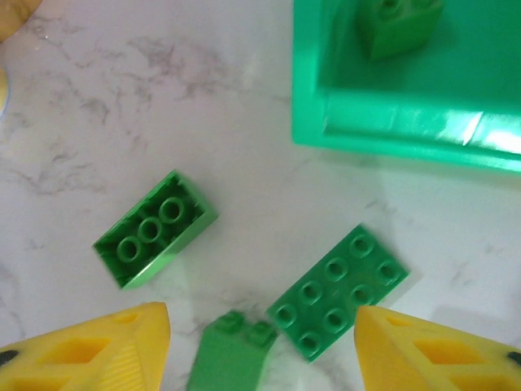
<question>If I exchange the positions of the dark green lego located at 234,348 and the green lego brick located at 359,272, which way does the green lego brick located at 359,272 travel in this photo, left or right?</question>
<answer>left</answer>
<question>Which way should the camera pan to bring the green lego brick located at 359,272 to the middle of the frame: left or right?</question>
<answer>right</answer>
